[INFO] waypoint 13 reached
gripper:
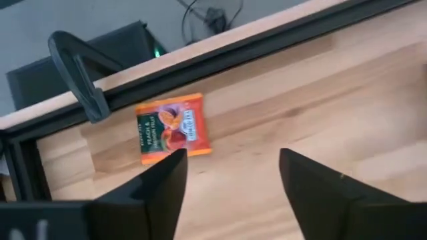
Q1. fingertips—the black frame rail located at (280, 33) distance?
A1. 15.8 cm from the fingertips.

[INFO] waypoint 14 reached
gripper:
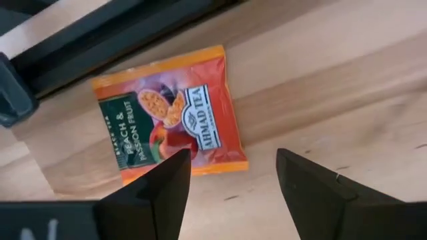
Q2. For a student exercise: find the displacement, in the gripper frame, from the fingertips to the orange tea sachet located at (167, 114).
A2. Looks like 3.6 cm left, 2.0 cm up and 1.4 cm forward.

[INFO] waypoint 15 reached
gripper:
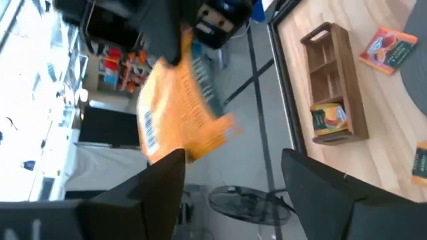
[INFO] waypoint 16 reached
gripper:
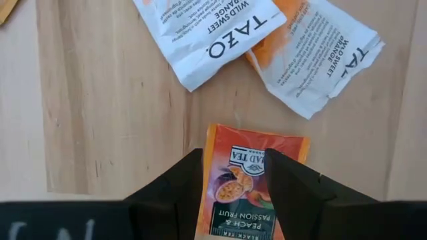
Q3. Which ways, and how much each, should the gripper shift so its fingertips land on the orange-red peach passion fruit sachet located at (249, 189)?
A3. Roughly 1.2 cm right, 3.5 cm down and 2.1 cm forward.

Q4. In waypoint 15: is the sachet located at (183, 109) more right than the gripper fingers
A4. no

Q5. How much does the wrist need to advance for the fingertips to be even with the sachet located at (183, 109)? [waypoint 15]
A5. Around 0.8 cm forward.

